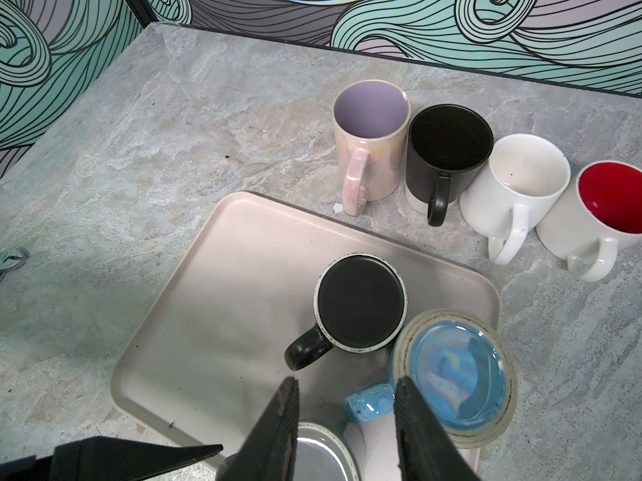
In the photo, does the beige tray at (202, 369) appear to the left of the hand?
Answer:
yes
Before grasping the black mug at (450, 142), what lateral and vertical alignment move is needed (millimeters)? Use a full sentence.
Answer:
To line the gripper up with the black mug at (450, 142), it should move 133 millimeters right and 36 millimeters up.
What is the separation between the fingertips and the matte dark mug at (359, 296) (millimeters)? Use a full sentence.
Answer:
The separation between the fingertips and the matte dark mug at (359, 296) measures 140 millimeters.
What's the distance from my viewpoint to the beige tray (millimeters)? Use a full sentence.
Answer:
From the lens, the beige tray is about 303 millimeters away.
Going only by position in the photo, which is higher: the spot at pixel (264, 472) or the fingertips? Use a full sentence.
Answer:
In the photo, the fingertips appear higher than the spot at pixel (264, 472).
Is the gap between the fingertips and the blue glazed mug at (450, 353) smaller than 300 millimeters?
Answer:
yes
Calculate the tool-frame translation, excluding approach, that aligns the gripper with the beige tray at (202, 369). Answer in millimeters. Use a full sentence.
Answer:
The alignment correction needed for the beige tray at (202, 369) in the gripper frame is 158 millimeters left and 170 millimeters down.
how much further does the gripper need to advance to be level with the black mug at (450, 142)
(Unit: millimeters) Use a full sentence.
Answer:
In the pointing direction, the distance still to close between the jaws and the black mug at (450, 142) is 289 millimeters.
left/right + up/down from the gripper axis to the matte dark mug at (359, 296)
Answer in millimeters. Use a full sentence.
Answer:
To line the gripper up with the matte dark mug at (359, 296) in its own frame, it should move 14 millimeters right and 59 millimeters down.
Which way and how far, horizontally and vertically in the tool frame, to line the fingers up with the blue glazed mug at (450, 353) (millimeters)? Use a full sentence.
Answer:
The in-plane displacement from the gripper axis to the blue glazed mug at (450, 353) amounts to 77 millimeters right and 67 millimeters down.
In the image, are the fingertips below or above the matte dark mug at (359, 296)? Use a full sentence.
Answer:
In the image, the fingertips are below the matte dark mug at (359, 296).
